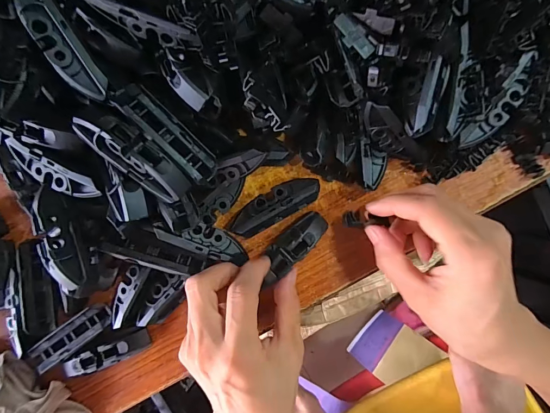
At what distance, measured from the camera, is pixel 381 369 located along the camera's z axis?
53.9 centimetres

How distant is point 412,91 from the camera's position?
204mm

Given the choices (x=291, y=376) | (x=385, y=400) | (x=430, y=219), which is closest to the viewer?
(x=430, y=219)

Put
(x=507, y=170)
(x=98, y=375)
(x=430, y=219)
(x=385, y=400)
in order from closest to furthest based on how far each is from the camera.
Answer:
(x=430, y=219)
(x=507, y=170)
(x=98, y=375)
(x=385, y=400)

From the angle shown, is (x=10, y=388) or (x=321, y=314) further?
(x=321, y=314)

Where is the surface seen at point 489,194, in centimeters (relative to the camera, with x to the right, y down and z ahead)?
(15.7, -0.9, 24.7)

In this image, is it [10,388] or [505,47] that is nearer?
[505,47]

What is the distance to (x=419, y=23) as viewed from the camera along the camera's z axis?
18.0 centimetres

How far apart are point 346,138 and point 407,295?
0.368 ft

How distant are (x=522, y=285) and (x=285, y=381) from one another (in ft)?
2.352

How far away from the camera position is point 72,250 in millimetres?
213

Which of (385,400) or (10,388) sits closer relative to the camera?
(10,388)

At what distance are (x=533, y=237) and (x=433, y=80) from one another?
1.727ft

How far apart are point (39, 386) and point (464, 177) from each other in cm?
36.5

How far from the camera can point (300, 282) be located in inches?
10.18

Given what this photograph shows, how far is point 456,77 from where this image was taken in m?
0.209

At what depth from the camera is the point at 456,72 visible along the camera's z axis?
0.208 meters

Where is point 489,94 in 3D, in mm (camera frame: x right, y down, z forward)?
(132, -69, 208)

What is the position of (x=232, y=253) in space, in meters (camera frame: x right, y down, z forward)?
(-0.031, 0.034, 0.244)

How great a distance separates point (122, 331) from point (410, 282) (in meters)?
0.208

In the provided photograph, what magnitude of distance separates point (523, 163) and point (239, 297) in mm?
223

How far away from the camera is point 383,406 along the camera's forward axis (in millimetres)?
451

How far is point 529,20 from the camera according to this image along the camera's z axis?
0.645 feet
